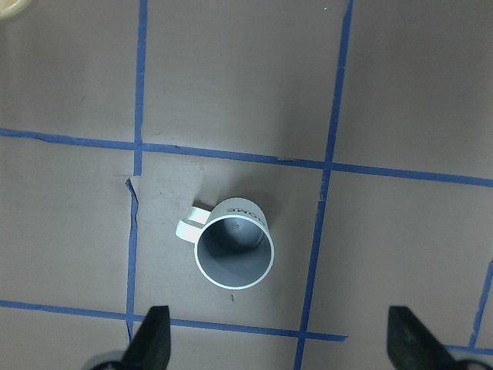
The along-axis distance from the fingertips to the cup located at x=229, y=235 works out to 311 millimetres.
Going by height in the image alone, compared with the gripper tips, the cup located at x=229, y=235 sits higher.
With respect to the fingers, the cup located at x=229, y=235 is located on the left.
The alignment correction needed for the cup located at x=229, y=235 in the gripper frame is 38 millimetres to the left and 41 millimetres down.
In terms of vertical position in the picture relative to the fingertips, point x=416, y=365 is further down.
